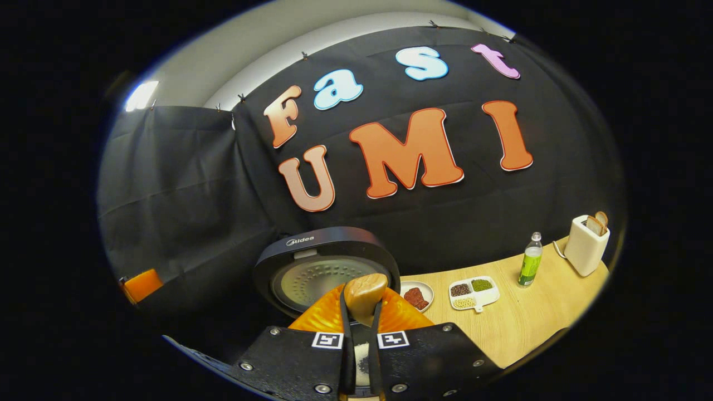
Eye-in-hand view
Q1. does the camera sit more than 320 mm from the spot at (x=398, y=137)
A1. yes

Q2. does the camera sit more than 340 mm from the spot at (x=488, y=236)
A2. yes

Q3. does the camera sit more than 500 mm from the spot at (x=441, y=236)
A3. yes

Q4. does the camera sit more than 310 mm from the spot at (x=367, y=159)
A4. yes

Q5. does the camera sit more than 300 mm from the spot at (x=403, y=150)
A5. yes

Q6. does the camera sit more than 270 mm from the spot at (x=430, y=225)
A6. yes

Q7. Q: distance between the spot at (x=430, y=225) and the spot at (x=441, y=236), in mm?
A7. 70

